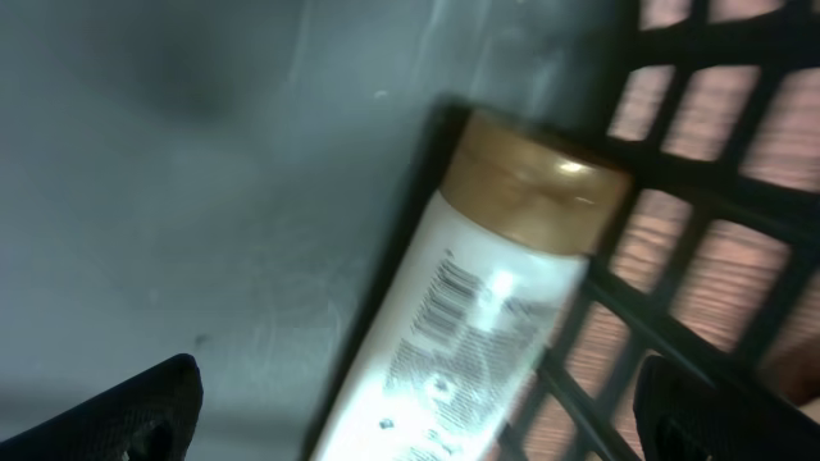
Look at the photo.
Prompt: Measure the sideways offset of the gold cap @ (528, 187) from the jaws.
A) 3.4 centimeters left B) 3.4 centimeters right
Response: B

Prompt: How far forward must the end effector still travel before its fingertips draw even with the gold cap @ (528, 187)?
A) 4.1 centimeters B) 2.7 centimeters
Response: A

Prompt: What's the image-vertical offset of the gold cap @ (528, 187) from the gripper's line in the wrist camera?
A) 3.1 centimeters up B) 3.1 centimeters down
Response: A

